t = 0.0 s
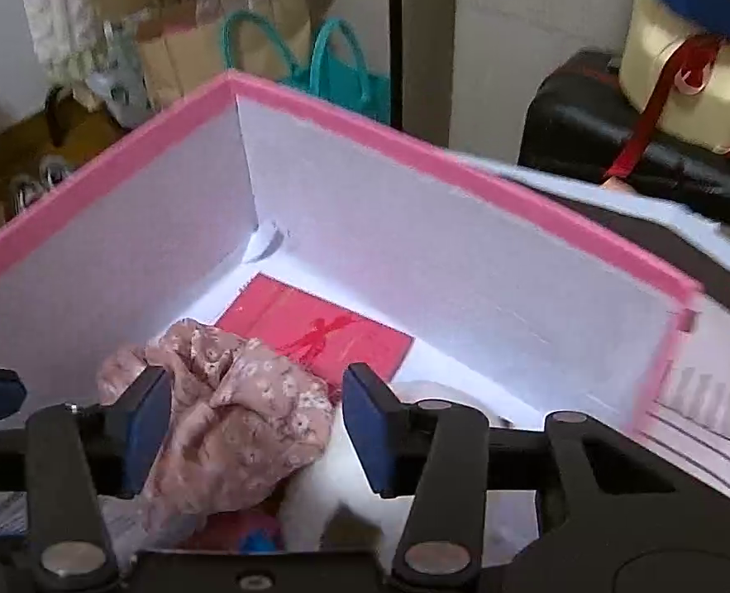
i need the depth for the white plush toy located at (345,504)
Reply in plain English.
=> Measured from the camera, the white plush toy located at (345,504) is 182 millimeters away.
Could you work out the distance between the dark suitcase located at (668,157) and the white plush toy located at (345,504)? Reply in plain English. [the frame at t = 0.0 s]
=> From the dark suitcase located at (668,157) to the white plush toy located at (345,504) it is 592 millimeters.
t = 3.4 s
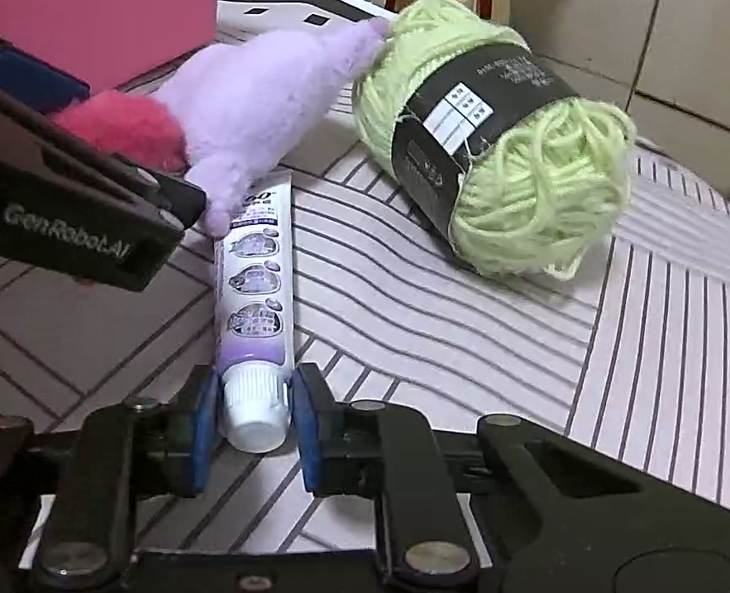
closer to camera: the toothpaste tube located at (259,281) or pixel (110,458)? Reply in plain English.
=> Of pixel (110,458) and the toothpaste tube located at (259,281), the one nearer the lens is pixel (110,458).
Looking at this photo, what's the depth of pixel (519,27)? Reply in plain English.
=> Pixel (519,27) has a depth from the camera of 896 millimeters.
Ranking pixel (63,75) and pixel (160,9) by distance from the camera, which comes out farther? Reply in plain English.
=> Of pixel (63,75) and pixel (160,9), the one farther from the camera is pixel (160,9).
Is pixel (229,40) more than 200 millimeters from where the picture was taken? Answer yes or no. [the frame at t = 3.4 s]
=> Yes.
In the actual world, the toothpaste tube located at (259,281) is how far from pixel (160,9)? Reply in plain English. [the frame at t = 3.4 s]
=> A straight line from the toothpaste tube located at (259,281) to pixel (160,9) would be 195 millimeters long.
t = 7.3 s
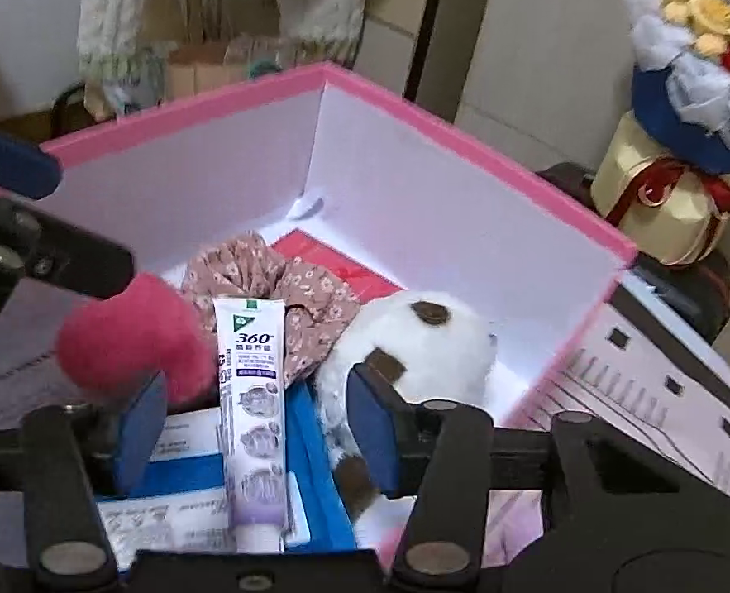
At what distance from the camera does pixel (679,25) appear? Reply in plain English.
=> From the viewpoint of this photo, pixel (679,25) is 552 millimeters away.
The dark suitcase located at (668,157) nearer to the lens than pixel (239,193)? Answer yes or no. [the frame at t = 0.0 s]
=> No.
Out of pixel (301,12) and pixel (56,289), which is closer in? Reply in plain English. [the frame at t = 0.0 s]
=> Comparing how far pixel (301,12) and pixel (56,289) are from the camera, the nearer is pixel (56,289).
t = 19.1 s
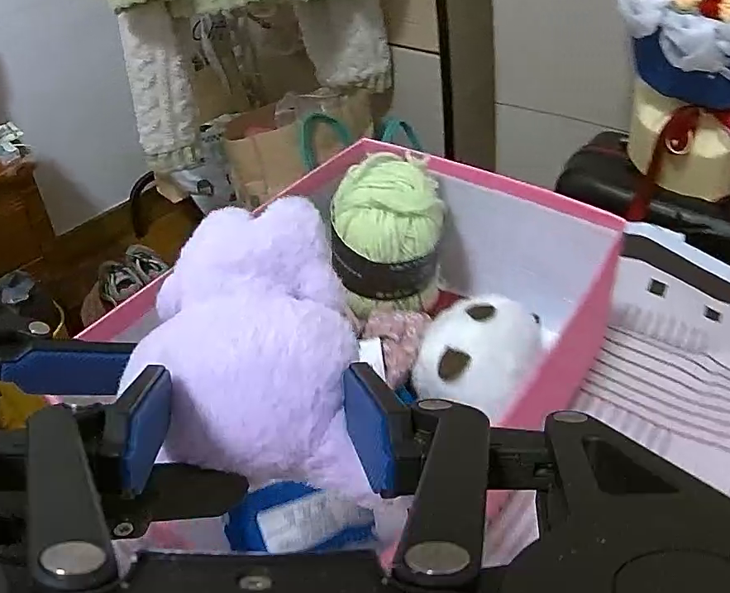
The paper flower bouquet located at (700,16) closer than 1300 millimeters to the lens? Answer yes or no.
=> Yes.
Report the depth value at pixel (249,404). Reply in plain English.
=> The estimated depth of pixel (249,404) from the camera is 150 millimeters.
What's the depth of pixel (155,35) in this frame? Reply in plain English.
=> The estimated depth of pixel (155,35) from the camera is 964 millimeters.
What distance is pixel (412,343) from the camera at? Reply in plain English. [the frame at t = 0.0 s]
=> The camera is separated from pixel (412,343) by 286 millimeters.
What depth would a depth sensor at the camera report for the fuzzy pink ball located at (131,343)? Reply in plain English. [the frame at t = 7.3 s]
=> The fuzzy pink ball located at (131,343) sits 228 millimeters from the camera.
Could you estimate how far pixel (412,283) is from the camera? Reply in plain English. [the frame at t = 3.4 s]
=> The estimated depth of pixel (412,283) from the camera is 221 millimeters.
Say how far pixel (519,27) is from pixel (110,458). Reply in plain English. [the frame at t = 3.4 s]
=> Measured in 3D, the distance from pixel (519,27) to pixel (110,458) is 973 millimeters.
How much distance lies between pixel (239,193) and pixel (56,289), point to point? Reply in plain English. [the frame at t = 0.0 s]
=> The straight-line distance between pixel (239,193) and pixel (56,289) is 104 millimeters.
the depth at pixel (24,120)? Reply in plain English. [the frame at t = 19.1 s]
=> Pixel (24,120) appears at a camera distance of 1359 millimeters.
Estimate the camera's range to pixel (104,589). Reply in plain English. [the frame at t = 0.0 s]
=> Along the camera's viewing axis, pixel (104,589) is 52 millimeters out.
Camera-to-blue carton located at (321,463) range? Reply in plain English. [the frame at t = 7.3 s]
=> From the lens, the blue carton located at (321,463) is about 244 millimeters away.
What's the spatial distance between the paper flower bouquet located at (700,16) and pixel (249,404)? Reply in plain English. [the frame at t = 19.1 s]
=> The distance separating the paper flower bouquet located at (700,16) and pixel (249,404) is roughly 675 millimeters.
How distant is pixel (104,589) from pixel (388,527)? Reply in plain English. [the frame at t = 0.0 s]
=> distance from pixel (388,527) to pixel (104,589) is roughly 135 millimeters
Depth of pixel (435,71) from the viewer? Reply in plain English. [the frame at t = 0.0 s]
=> The estimated depth of pixel (435,71) from the camera is 1063 millimeters.
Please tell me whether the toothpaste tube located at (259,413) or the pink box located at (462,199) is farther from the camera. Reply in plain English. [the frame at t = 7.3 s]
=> Comparing how far the toothpaste tube located at (259,413) and the pink box located at (462,199) are from the camera, the farther is the pink box.
